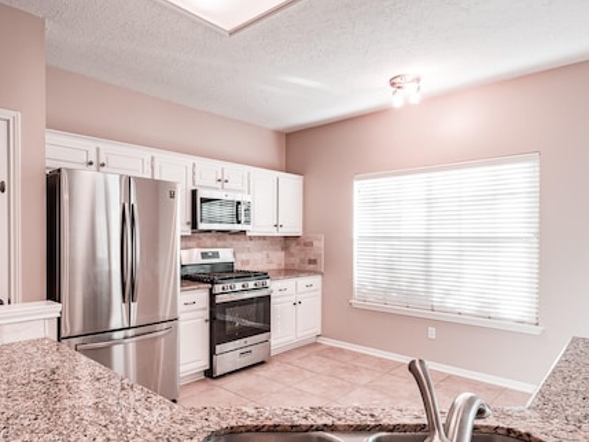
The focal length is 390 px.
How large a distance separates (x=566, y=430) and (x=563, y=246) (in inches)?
116

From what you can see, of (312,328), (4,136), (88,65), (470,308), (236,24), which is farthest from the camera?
(312,328)

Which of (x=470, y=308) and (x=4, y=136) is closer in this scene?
(x=4, y=136)

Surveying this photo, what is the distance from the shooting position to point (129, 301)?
2.73 metres

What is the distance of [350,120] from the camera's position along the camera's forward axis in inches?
186

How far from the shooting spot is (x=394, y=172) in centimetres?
435

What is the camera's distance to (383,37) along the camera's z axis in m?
2.86

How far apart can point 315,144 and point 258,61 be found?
78.4 inches

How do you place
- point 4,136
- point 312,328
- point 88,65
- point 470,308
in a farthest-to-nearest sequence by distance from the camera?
1. point 312,328
2. point 470,308
3. point 88,65
4. point 4,136

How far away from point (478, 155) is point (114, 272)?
11.0 ft

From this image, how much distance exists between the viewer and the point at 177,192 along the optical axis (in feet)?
10.4

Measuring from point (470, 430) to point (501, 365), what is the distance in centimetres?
339

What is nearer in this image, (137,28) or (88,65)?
(137,28)

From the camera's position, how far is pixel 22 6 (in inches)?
91.1

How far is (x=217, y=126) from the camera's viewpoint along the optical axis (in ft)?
14.8

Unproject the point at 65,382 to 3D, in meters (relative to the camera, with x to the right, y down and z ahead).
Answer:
(-0.74, 0.52, 1.16)

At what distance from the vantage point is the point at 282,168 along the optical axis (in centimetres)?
533

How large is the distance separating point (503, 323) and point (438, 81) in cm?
224

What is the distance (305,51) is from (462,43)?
3.63 feet

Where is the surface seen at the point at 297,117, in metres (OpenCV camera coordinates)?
(0.01, -1.20, 4.67)

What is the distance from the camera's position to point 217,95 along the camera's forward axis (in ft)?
12.8

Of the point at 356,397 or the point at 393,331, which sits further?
the point at 393,331

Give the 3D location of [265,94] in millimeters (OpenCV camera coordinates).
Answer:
(-299, -1225, 3882)
